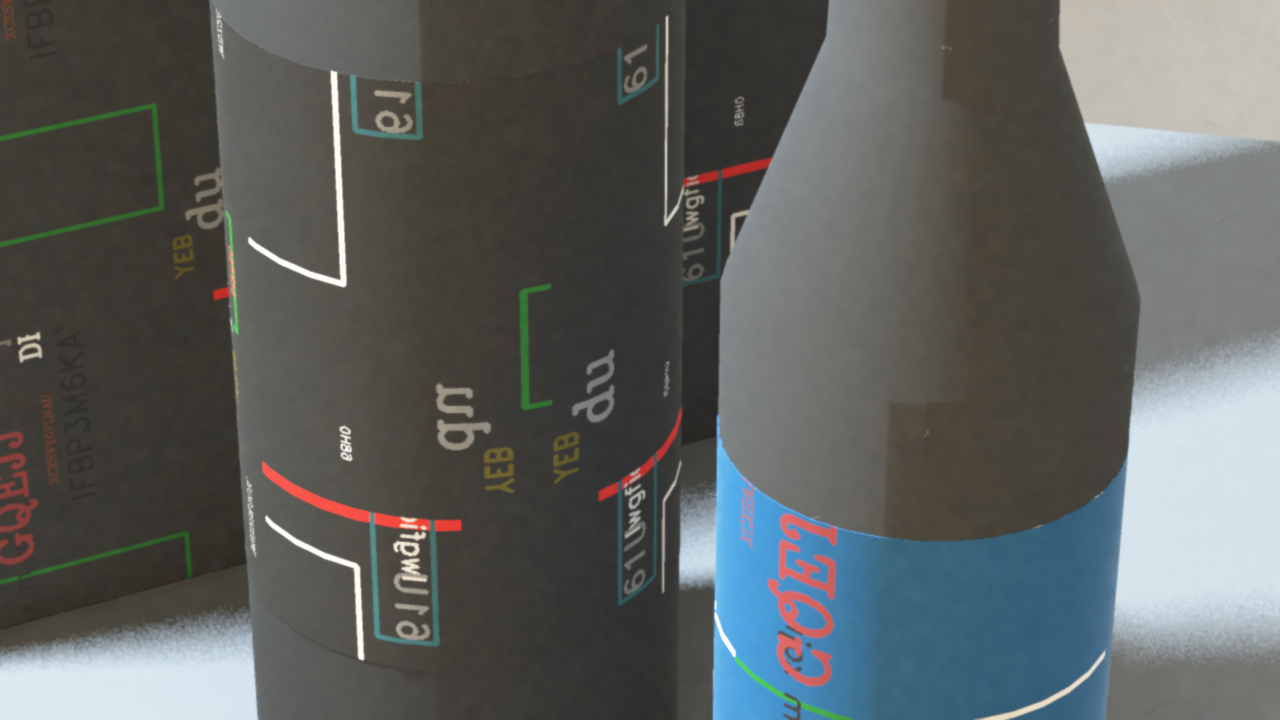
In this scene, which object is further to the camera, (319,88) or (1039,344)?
(319,88)

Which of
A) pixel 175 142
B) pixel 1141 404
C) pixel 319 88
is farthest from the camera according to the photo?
pixel 1141 404

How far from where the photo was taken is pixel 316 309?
0.58 m

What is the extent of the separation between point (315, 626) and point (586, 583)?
0.05 m

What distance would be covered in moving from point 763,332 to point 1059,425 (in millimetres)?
43

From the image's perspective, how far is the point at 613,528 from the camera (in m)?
0.60

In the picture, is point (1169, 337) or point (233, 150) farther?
point (1169, 337)

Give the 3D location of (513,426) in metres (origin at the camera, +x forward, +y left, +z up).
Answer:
(0.582, 0.020, -0.011)

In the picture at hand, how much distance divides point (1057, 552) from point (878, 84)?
74 mm

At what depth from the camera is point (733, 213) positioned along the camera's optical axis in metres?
0.72

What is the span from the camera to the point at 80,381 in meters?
0.67

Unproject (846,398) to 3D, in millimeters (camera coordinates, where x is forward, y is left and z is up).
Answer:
(498, -28, -5)

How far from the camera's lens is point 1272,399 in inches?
29.73

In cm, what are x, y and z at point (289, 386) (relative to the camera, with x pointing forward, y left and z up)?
(58.9, 5.7, -0.4)

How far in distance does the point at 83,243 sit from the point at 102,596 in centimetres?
7.7

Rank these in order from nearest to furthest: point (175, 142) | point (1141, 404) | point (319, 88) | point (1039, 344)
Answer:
point (1039, 344)
point (319, 88)
point (175, 142)
point (1141, 404)

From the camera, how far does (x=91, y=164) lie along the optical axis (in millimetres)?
644

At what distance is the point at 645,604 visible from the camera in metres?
0.62

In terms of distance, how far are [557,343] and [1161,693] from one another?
0.510 ft

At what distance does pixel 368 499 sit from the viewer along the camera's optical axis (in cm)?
59.1

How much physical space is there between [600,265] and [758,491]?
0.07 metres

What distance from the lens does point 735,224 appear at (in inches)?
28.24

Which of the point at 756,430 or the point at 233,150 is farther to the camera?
the point at 233,150
